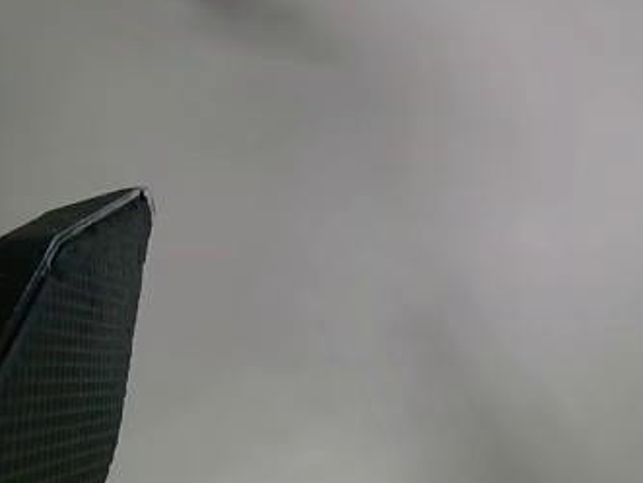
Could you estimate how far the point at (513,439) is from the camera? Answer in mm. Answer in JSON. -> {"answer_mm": 220}
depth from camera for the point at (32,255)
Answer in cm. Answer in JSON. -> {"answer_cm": 7.3}
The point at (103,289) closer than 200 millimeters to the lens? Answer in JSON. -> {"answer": true}
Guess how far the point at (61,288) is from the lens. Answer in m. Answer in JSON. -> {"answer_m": 0.073}
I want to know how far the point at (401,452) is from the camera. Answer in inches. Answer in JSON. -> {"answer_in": 8.8}
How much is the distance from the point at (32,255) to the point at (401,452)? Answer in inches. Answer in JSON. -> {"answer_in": 6.6}
